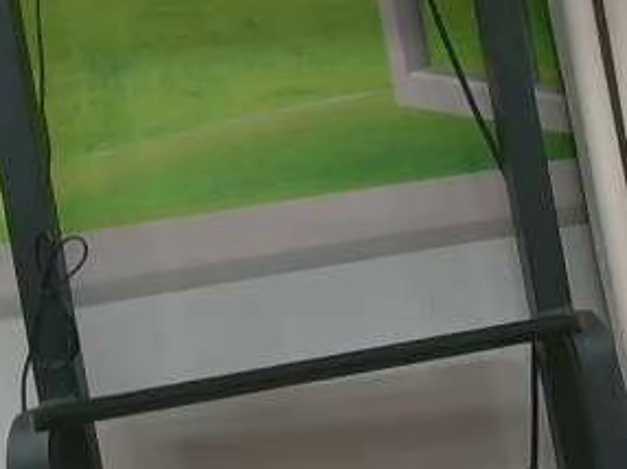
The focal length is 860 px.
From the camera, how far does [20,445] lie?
777 millimetres

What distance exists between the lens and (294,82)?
107.4 centimetres

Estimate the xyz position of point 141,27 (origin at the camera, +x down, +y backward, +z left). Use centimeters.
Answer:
(-23.8, -107.6, 19.6)

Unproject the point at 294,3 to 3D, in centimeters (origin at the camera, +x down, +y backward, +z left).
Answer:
(-27.6, -108.7, 1.9)

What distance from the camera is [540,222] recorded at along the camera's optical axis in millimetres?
911

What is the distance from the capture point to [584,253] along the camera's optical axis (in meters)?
1.043

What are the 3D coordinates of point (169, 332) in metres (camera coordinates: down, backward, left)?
(0.116, -1.029, 0.165)

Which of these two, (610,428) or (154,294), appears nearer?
(610,428)

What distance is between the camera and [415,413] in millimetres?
1023

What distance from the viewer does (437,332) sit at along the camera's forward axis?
3.411 ft

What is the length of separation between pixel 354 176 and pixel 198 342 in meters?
0.272

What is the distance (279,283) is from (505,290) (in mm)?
277

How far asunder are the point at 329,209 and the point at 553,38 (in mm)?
349

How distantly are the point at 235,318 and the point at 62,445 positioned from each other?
248mm

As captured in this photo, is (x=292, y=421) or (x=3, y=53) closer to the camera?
(x=3, y=53)

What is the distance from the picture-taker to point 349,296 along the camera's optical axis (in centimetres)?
104.1

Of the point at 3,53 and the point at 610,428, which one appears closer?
the point at 610,428

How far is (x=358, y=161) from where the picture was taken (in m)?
1.063

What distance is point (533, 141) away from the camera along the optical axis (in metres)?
0.920

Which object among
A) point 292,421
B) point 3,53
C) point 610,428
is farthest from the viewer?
point 292,421

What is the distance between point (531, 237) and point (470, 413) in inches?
9.76

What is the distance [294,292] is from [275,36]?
0.309m

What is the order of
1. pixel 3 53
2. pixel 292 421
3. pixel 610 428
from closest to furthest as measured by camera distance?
1. pixel 610 428
2. pixel 3 53
3. pixel 292 421
